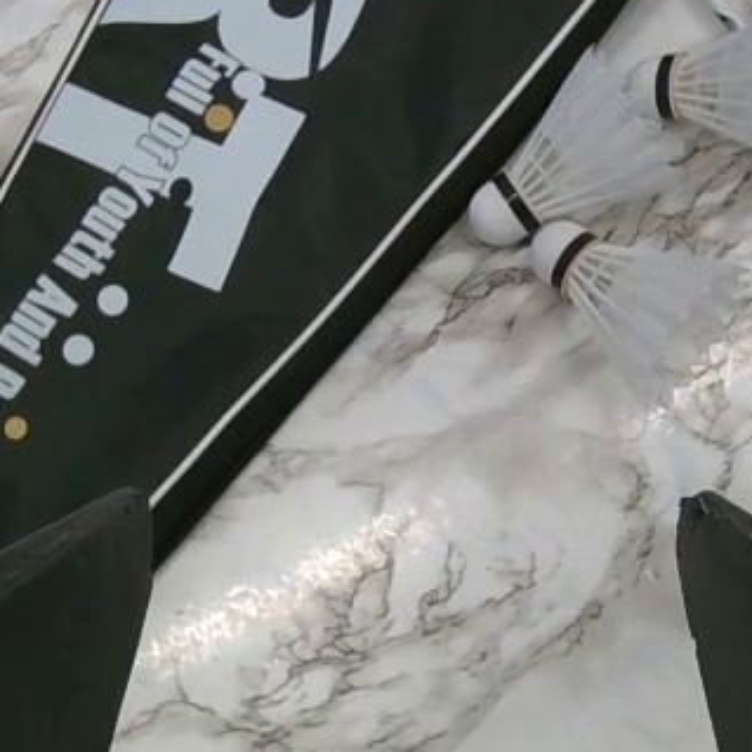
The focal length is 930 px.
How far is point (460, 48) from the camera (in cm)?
37.6
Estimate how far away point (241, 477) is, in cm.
37.0
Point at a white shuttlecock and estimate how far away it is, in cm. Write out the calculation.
Location: (592, 156)
Opposite edges: (500, 247), (635, 112)
Span in the image = √((635 − 500)² + (247 − 112)²) = 191 px
Actual span ≈ 7.3 cm
Distance from the camera = focal length × actual span ÷ span in the image = 930 × 7.3 ÷ 191 = 35.5 cm
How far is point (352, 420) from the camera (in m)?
0.37
